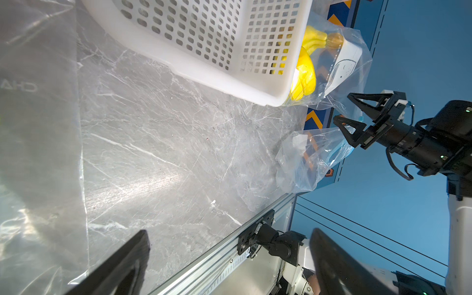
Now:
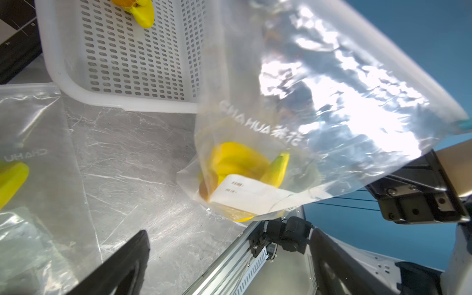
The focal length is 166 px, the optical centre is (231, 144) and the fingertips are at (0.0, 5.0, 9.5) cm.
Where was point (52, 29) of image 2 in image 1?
out of view
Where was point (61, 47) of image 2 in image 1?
out of view
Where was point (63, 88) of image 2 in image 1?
[88, 2]
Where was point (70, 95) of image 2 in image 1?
[91, 11]
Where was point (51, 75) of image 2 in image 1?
out of view
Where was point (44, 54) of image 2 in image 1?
out of view
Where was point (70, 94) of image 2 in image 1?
[93, 9]
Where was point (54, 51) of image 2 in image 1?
out of view
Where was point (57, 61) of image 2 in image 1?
out of view
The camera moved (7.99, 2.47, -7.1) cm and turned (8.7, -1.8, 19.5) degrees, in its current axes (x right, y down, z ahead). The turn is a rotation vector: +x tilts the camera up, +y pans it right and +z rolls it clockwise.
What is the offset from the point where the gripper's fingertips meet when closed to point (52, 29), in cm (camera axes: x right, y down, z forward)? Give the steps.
Same point in image 1: out of view, so can't triangulate
Depth by eye ~ 16.4 cm
Right of the camera ~ -17.7 cm
Down from the camera ~ -10.8 cm
From the fingertips = (right, down, depth) - fingertips = (-17.7, -10.8, 16.4) - (0.0, 5.0, 9.5) = (-17.7, -15.8, 6.9) cm
Would closing now pinch that exact spot? no
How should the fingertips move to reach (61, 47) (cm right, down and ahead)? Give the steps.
Same point in image 1: out of view, so can't triangulate
Depth by eye ~ 17.0 cm
Right of the camera ~ -17.5 cm
Down from the camera ~ -9.4 cm
From the fingertips = (right, down, depth) - fingertips = (-17.5, -9.4, 17.0) - (0.0, 5.0, 9.5) = (-17.5, -14.4, 7.5) cm
Would closing now pinch that exact spot? no
